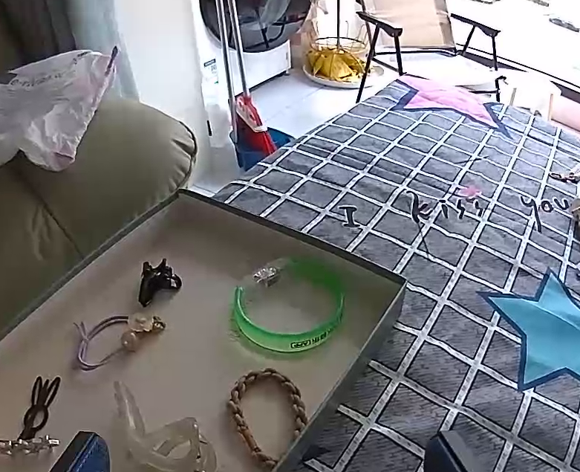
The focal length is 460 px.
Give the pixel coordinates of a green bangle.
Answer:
(289, 308)

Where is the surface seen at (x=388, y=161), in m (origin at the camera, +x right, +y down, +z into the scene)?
(0.103, -0.080, 0.473)

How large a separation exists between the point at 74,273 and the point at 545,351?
35.5cm

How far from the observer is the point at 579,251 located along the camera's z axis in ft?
1.219

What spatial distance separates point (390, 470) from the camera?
0.230 meters

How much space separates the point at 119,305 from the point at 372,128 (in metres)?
0.358

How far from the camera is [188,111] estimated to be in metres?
1.313

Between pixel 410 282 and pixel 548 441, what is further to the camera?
pixel 410 282

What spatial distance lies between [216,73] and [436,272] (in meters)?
1.422

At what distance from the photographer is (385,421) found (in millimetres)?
254

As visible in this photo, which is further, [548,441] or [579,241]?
[579,241]

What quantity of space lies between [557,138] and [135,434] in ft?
2.020

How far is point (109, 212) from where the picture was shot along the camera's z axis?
22.86 inches

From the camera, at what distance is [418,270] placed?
352 mm

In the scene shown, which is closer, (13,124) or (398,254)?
(398,254)

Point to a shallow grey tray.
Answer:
(203, 343)

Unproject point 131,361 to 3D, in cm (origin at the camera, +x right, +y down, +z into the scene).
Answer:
(-10.7, 8.2, 28.5)

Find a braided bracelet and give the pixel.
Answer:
[266,416]

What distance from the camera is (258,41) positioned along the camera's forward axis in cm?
178.5

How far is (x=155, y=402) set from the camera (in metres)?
0.262

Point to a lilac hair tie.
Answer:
(118,334)
